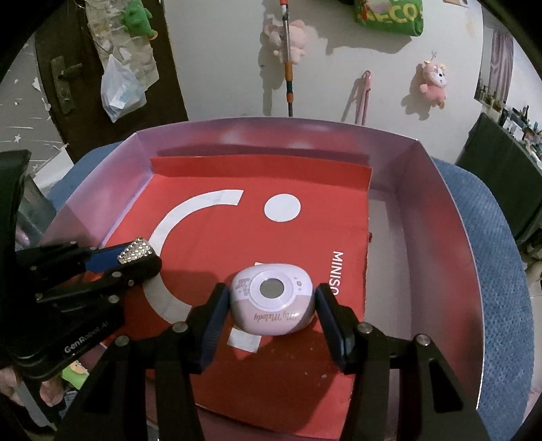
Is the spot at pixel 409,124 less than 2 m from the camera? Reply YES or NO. YES
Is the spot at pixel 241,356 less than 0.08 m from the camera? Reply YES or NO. NO
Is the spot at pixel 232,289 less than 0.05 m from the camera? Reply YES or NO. NO
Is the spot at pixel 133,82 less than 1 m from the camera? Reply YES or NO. YES
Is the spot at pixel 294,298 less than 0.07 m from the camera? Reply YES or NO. NO
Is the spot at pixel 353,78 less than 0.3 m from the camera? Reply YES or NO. NO
